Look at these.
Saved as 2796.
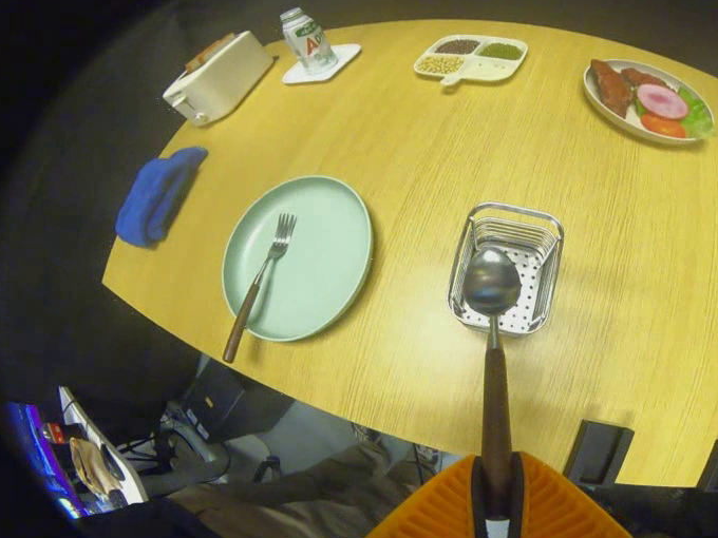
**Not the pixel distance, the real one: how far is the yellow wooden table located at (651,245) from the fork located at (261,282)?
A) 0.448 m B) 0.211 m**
A

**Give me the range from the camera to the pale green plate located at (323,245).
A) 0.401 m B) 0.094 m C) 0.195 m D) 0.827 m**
A

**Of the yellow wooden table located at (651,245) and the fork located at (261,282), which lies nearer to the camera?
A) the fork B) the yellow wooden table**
B

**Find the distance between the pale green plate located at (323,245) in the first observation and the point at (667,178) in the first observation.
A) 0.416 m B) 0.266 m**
A

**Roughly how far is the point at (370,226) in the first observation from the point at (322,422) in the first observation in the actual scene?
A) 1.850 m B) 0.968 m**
B

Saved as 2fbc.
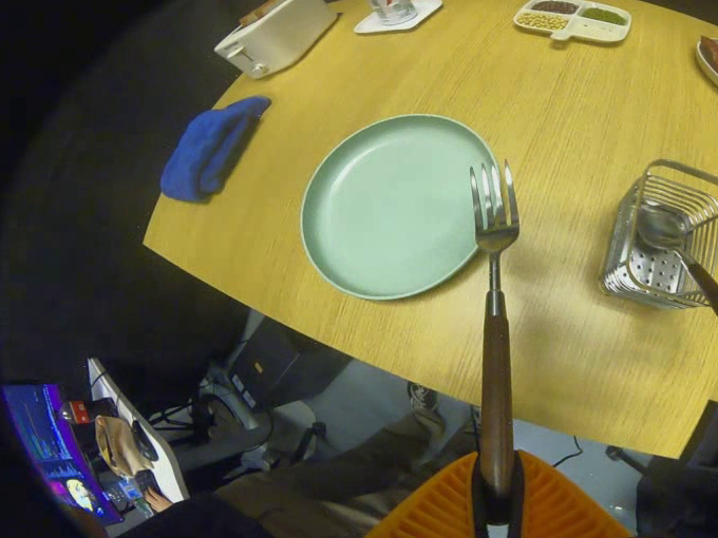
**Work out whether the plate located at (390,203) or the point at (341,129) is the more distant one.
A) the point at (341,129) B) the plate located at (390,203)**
A

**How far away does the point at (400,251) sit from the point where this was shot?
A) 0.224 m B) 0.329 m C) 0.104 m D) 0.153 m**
B

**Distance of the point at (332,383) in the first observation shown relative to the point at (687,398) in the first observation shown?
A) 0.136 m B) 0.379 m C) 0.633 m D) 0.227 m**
B

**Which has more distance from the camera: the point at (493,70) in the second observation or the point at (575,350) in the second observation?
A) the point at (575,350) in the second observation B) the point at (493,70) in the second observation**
B

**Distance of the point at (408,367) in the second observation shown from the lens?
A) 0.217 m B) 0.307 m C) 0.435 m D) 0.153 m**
B

